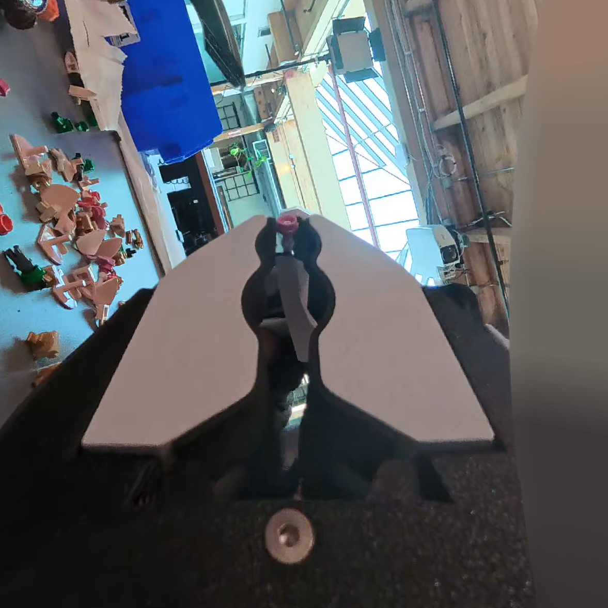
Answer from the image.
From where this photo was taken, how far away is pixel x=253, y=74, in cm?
197.5 cm, roughly.

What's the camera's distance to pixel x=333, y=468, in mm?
194 mm or so.

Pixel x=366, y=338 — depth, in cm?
8.4 cm or so.

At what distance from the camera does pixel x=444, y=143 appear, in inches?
172.9 in, roughly.

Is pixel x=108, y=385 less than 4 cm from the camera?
no

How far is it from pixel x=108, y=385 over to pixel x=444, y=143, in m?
About 4.925 m, straight-line.

